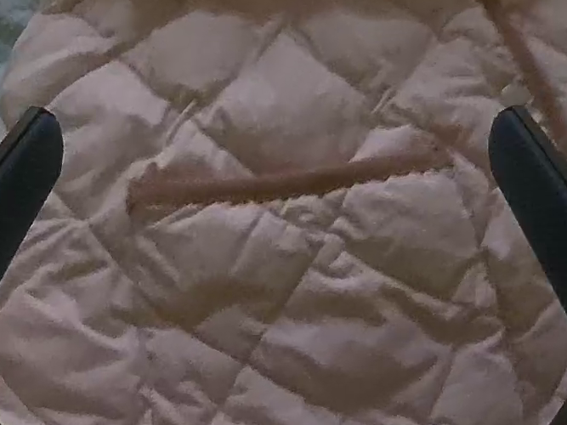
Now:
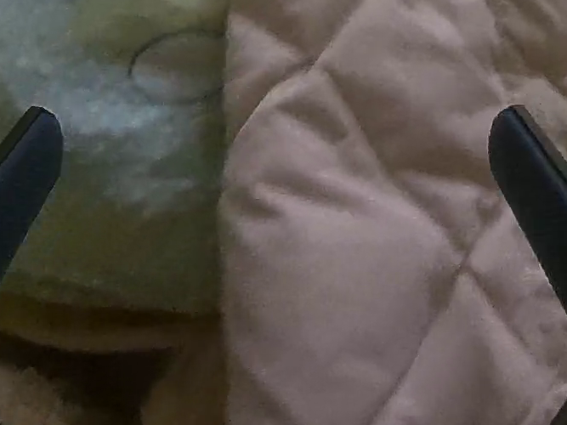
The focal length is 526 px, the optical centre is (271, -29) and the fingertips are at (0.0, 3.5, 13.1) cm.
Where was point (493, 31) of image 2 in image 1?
[123, 297]
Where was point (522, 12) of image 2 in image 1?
[152, 275]
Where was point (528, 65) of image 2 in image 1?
[161, 318]
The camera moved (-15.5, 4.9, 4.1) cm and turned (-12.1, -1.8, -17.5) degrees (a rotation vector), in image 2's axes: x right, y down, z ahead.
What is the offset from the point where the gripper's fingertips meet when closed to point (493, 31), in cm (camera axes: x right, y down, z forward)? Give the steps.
Same point in image 1: (123, 297)
Lens distortion: too large to triangulate
Depth by eye ≈ 15.6 cm
Right of the camera ≈ 7.1 cm
Down from the camera ≈ 1.9 cm
Offset = (right, down, depth) − fingertips = (7.1, 1.9, 15.6) − (0.0, 3.5, 13.1) = (7.1, -1.6, 2.5) cm
Is that point where the fingertips would close? no
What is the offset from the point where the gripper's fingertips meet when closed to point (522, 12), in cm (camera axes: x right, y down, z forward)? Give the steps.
Same point in image 1: (152, 275)
Lens distortion: too large to triangulate
Depth by eye ≈ 16.1 cm
Right of the camera ≈ 8.4 cm
Down from the camera ≈ 1.4 cm
Offset = (right, down, depth) − fingertips = (8.4, 1.4, 16.1) − (0.0, 3.5, 13.1) = (8.4, -2.1, 3.0) cm
Is that point where the fingertips would close? no
